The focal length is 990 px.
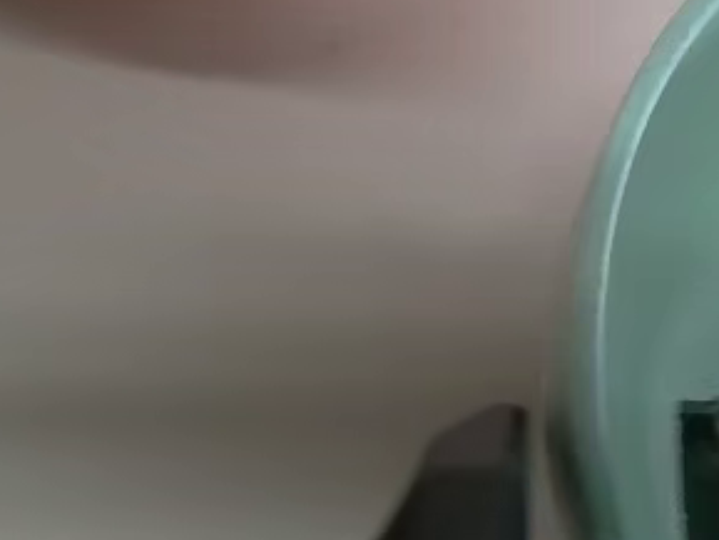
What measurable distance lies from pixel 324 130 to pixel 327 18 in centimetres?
1.8

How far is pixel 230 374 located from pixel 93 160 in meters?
0.032

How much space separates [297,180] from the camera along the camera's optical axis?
0.139 metres

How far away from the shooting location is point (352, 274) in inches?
5.39

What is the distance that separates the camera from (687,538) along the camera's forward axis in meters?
0.084

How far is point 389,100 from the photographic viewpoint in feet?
0.482

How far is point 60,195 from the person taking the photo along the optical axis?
12.9cm

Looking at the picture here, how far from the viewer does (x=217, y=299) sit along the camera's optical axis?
0.130 m

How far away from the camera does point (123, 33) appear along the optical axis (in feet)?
0.451

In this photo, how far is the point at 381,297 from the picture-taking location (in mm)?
137

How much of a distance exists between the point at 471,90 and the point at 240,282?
0.158ft

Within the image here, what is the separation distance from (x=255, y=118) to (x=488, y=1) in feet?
0.147

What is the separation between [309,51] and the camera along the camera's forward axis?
0.477 feet

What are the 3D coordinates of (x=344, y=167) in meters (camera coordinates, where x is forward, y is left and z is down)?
(0.141, 0.002, -0.014)

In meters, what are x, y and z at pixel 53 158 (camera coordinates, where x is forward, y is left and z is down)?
(0.130, 0.037, -0.014)

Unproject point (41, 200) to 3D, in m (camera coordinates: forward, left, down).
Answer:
(0.128, 0.038, -0.008)

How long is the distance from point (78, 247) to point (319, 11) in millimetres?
49

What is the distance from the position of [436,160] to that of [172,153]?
0.123 ft
